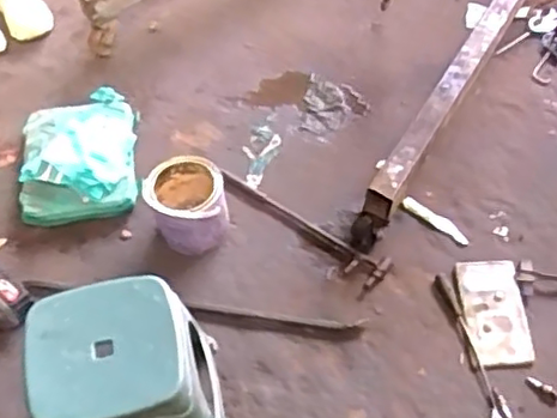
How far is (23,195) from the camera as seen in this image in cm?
171.6

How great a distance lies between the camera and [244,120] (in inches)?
75.16

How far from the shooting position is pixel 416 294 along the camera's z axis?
156.9 cm

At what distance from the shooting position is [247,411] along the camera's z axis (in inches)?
56.76

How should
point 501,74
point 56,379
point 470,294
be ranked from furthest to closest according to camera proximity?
point 501,74
point 470,294
point 56,379

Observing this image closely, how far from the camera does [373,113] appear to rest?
1.869 m

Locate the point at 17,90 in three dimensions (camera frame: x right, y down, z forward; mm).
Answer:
(-665, -302, 1949)

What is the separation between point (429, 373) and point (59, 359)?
2.346 ft

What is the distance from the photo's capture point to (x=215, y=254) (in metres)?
1.654

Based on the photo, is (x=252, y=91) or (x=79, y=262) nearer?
(x=79, y=262)

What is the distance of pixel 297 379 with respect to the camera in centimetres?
147.7

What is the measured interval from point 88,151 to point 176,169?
0.219 m

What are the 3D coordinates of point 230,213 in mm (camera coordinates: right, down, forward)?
(-109, 12, 1710)

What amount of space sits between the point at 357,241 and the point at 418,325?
240 millimetres

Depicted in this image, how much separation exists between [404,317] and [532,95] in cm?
73.4

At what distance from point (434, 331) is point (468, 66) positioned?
627mm

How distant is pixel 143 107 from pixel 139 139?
15.0 cm

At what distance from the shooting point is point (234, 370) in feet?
4.938

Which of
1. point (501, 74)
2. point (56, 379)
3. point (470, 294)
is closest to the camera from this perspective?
point (56, 379)

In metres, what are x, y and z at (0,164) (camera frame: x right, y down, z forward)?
(-0.663, -0.105, 1.820)

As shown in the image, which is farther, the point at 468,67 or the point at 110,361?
the point at 468,67

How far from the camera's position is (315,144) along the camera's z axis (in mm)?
1829

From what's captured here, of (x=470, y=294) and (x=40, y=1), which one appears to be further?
(x=40, y=1)
